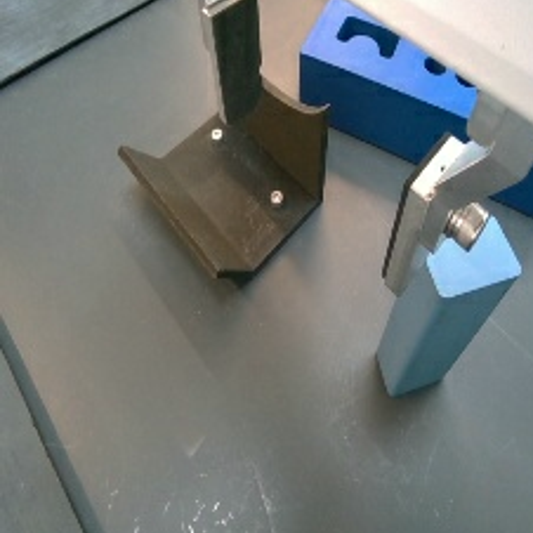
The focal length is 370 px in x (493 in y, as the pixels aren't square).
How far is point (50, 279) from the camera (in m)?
0.272
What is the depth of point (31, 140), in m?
0.333
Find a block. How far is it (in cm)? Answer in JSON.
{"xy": [428, 328], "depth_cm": 17.4}
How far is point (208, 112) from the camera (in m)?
0.348
